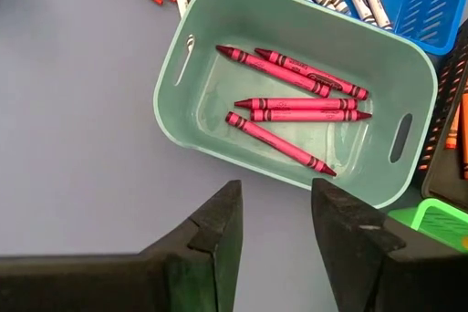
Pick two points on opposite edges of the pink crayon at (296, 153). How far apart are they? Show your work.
Physical span ≈ 9.1 cm
Edge pixels: (226, 115), (335, 175)
Apparent span = sqrt((335 - 226)^2 + (175 - 115)^2) = 124 px
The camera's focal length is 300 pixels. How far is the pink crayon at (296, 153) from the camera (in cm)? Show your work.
Distance from the camera = focal length * physical span / apparent span = 300 * 9.1 / 124 = 22.0 cm
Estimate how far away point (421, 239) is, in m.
0.064
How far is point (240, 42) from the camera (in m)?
0.225
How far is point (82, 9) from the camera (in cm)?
22.9
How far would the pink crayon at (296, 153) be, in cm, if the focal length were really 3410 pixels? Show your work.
Distance from the camera = focal length * physical span / apparent span = 3410 * 9.1 / 124 = 250.2 cm
